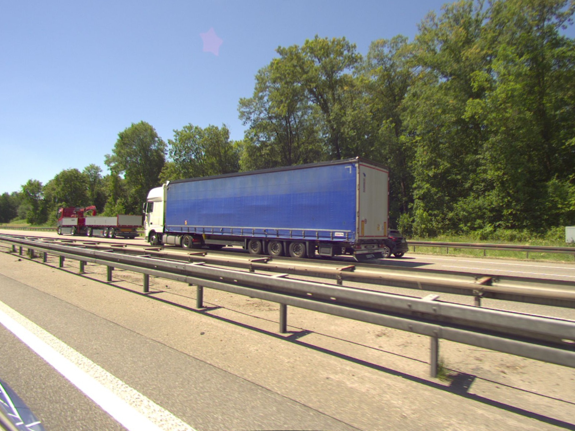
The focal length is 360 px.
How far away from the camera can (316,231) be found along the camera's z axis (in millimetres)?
14446

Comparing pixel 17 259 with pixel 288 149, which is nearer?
pixel 17 259

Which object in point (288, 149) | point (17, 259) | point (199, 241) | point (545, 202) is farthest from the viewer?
point (288, 149)

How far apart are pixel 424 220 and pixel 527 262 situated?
8566mm

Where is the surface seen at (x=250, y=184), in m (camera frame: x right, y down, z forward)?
(-1.78, -1.47, 17.29)

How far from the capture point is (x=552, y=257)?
19.2 metres

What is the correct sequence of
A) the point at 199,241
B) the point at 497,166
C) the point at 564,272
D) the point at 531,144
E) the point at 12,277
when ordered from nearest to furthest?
the point at 12,277
the point at 564,272
the point at 199,241
the point at 497,166
the point at 531,144

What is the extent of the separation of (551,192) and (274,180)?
31.5m

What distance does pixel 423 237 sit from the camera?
1294 centimetres

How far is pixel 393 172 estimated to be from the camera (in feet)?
40.8

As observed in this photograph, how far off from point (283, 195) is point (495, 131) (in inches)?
1145

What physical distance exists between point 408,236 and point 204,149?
67513 millimetres

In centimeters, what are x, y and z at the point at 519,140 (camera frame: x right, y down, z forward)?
(2199, -694, 3391)

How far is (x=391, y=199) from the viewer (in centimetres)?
1244

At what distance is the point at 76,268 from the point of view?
1135 centimetres

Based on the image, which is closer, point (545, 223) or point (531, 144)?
point (545, 223)

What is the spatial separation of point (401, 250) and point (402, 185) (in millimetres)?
2154

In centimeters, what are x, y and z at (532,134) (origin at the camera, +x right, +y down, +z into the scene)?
(2138, -687, 3119)

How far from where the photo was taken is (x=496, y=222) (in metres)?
32.8

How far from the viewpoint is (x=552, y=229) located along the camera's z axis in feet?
98.0

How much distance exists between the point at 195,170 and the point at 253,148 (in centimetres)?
1892

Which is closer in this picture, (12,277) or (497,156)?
(12,277)

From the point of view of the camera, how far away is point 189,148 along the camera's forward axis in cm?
7845
